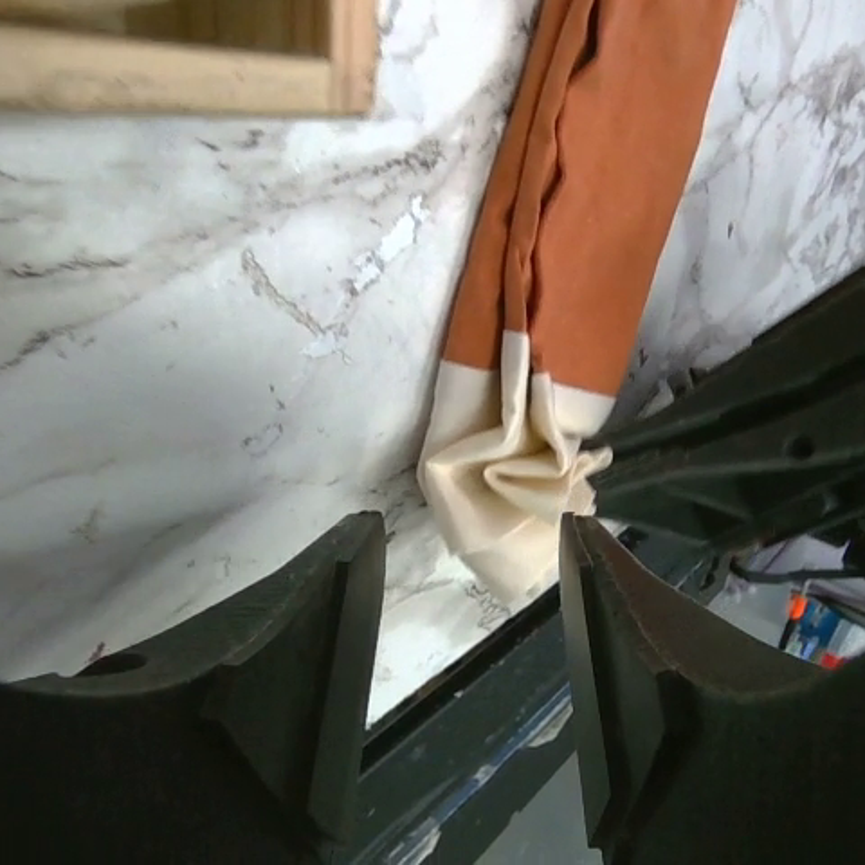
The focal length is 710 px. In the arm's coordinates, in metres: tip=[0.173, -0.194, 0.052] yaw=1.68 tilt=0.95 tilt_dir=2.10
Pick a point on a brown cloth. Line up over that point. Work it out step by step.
Brown cloth: pixel (602, 134)
Going straight down, the gripper lands at: (338, 463)
Gap right in the image: about 0.095 m
Gap up in the image: about 0.066 m
Image right, in the arm's axes = (cos(yaw), sin(yaw)) = (cos(1.68), sin(1.68)) = (-0.109, 0.994)
Image up, in the arm's axes = (-sin(yaw), cos(yaw)) = (-0.994, -0.109)
Move = gap right * image right + gap up * image up = 0.095 * (-0.109, 0.994) + 0.066 * (-0.994, -0.109) = (-0.076, 0.087) m
New position = tip + move = (0.173, -0.194) + (-0.076, 0.087) = (0.097, -0.107) m
Distance to move = sqrt((-0.076)^2 + 0.087^2) = 0.116 m
Lined up before the move (within 0.02 m)? 0.116 >= 0.02, so no
